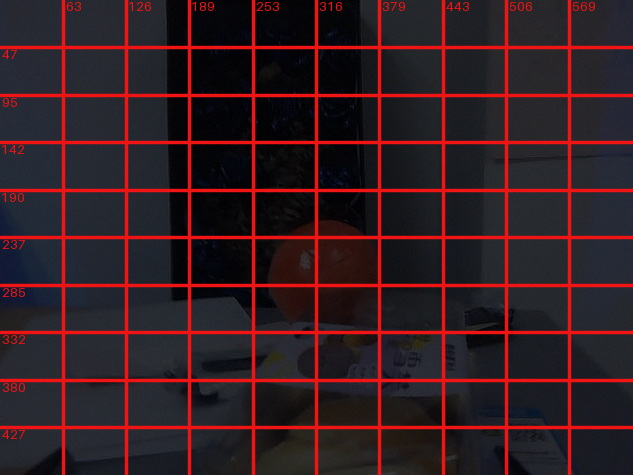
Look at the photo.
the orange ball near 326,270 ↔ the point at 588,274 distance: 34.7 centimeters
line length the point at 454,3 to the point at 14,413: 59.6 centimeters
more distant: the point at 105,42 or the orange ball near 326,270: the point at 105,42
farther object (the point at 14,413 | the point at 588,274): the point at 588,274
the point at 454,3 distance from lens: 62.7 centimeters
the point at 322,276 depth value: 33.3 centimeters
